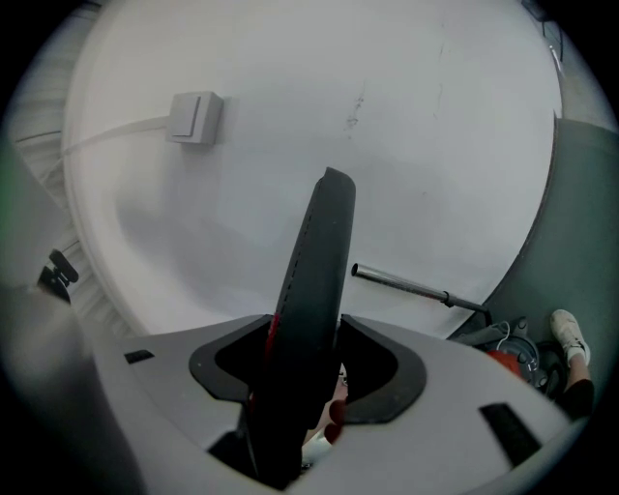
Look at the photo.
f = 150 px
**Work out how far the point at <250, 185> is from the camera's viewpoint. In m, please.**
The camera is 0.256 m from the point at <250, 185>.

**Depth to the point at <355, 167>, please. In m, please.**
It's 0.236 m away.

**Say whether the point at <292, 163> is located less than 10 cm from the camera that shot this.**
nope

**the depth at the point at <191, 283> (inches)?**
It's 15.1 in away.

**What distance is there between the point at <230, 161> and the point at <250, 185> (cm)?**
Just about 5.9 cm.

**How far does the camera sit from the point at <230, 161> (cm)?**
23.3 cm from the camera.

